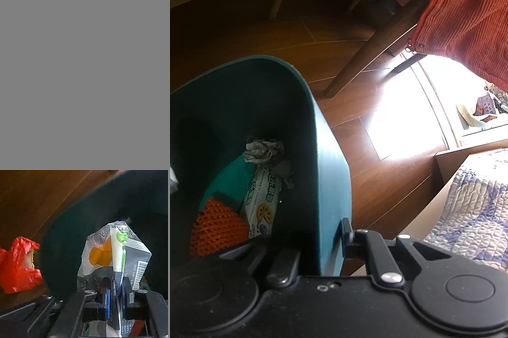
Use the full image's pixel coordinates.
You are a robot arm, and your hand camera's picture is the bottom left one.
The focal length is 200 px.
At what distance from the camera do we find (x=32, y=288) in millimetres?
422

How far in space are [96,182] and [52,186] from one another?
0.13 m

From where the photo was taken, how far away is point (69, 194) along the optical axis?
502mm

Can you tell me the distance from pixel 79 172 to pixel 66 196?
9.1 cm

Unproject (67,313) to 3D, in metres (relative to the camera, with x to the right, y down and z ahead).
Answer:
(-0.008, 0.026, 0.082)

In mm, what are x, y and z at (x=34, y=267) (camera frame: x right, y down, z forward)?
(-108, 30, 411)

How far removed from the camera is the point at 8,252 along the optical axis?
0.40 m

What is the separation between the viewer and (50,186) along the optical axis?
1.621 ft

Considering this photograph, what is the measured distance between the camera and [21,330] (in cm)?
6.8

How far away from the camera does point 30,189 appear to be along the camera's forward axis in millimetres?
479

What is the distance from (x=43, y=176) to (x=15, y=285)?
0.30 m

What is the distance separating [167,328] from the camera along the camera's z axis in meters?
0.06

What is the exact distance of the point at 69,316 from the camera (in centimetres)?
7.9
